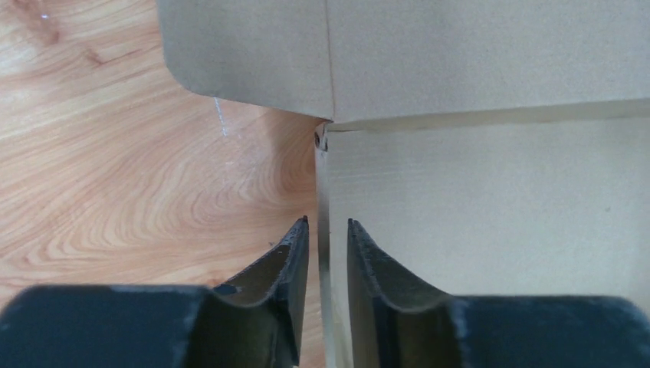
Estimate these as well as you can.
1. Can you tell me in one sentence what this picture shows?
Two dark gripper fingers are positioned on either side of the edge of an open greyish-beige box on a wood-grain surface.
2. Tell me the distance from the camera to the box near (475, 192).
20.6 cm
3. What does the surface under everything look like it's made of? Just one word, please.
Wood
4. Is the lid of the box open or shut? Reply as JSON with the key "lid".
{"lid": "open"}
